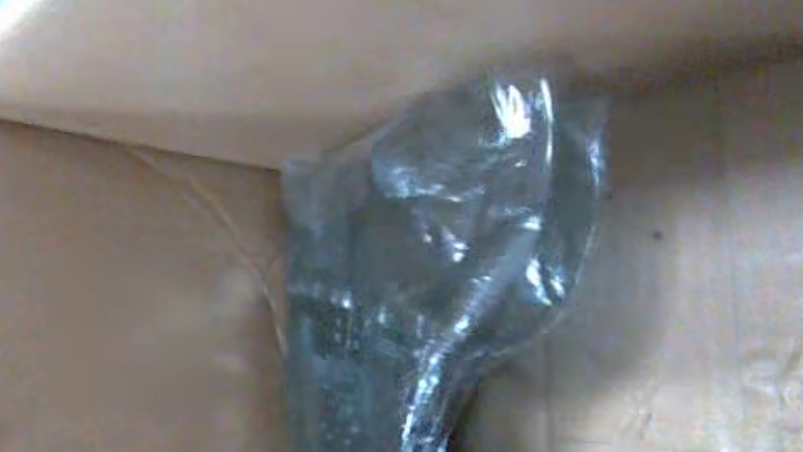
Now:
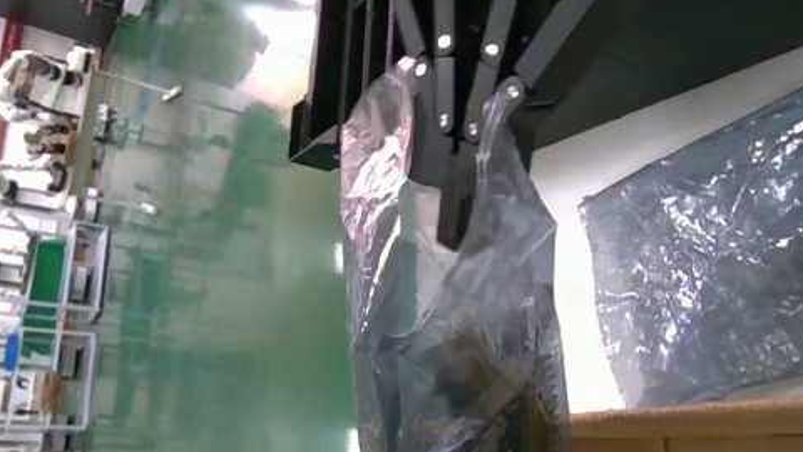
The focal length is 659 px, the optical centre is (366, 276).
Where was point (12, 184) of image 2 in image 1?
out of view
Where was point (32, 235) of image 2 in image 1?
out of view
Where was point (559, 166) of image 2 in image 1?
out of view
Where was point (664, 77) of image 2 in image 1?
out of view
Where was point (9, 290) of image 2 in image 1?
out of view
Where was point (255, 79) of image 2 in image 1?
out of view
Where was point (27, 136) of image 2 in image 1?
out of view
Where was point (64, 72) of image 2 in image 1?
out of view
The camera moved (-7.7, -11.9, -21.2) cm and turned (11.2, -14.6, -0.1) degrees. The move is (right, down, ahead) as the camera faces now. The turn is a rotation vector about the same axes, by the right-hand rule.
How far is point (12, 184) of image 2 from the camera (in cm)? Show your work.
Match in image 1: out of view, so can't triangulate
Depth by eye ≈ 590.0 cm
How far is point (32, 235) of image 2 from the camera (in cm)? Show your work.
Match in image 1: out of view, so can't triangulate
Depth by eye ≈ 579.0 cm
